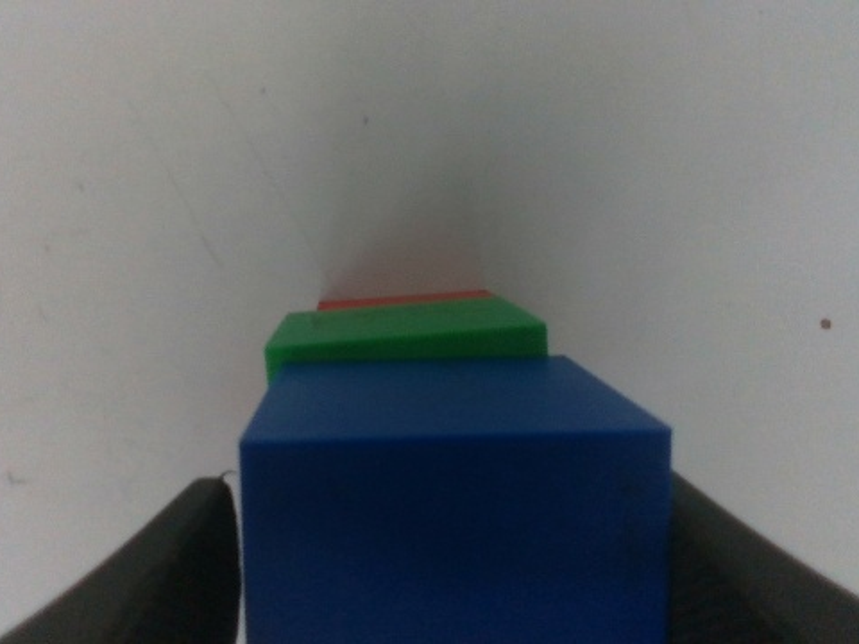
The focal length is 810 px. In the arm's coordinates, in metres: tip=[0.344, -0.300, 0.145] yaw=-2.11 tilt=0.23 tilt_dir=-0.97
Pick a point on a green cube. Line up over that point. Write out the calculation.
Green cube: pixel (482, 328)
Spot straight below the gripper: (430, 533)
Gap right in the image ~ 0.018 m
Gap up in the image ~ 0.020 m
Image right, in the arm's axes = (cos(yaw), sin(yaw)) = (cos(-2.11), sin(-2.11)) = (-0.513, -0.858)
Image up, in the arm's axes = (-sin(yaw), cos(yaw)) = (0.858, -0.513)
Move = gap right * image right + gap up * image up = 0.018 * (-0.513, -0.858) + 0.020 * (0.858, -0.513) = (0.008, -0.026) m
Target = tip + move = (0.344, -0.300) + (0.008, -0.026) = (0.352, -0.326) m
Distance to move = sqrt(0.008**2 + (-0.026)**2) = 0.027 m
Lined up to begin with (within 0.02 m)? 0.027 >= 0.02, so no
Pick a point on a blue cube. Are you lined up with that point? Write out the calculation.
Blue cube: pixel (459, 480)
Spot straight below the gripper: (430, 533)
Gap right in the image ~ 0.002 m
Gap up in the image ~ 0.015 m
Image right, in the arm's axes = (cos(yaw), sin(yaw)) = (cos(-2.11), sin(-2.11)) = (-0.513, -0.858)
Image up, in the arm's axes = (-sin(yaw), cos(yaw)) = (0.858, -0.513)
Move = gap right * image right + gap up * image up = 0.002 * (-0.513, -0.858) + 0.015 * (0.858, -0.513) = (0.012, -0.009) m
Target = tip + move = (0.344, -0.300) + (0.012, -0.009) = (0.356, -0.309) m
Distance to move = sqrt(0.012**2 + (-0.009)**2) = 0.015 m
Lined up (within 0.02 m)? 0.015 < 0.02, so yes
